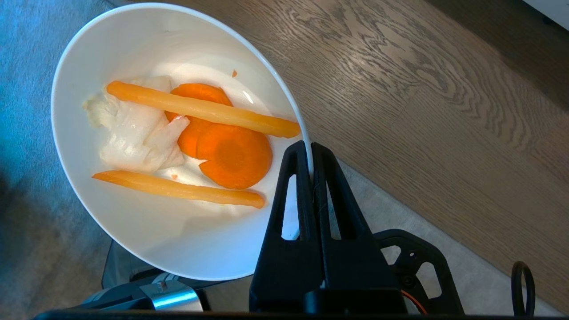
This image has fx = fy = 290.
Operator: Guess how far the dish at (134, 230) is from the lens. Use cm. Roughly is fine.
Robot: The dish at (134, 230) sits about 15 cm away.
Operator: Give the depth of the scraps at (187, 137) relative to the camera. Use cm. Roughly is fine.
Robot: Close to 16 cm.
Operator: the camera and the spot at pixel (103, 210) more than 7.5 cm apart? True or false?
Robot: True
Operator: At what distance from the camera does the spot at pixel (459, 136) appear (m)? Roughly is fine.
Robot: It's about 0.72 m away.
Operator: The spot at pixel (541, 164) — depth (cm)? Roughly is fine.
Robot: It's about 71 cm away.
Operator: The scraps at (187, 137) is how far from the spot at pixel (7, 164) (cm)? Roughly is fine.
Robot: Just about 107 cm.
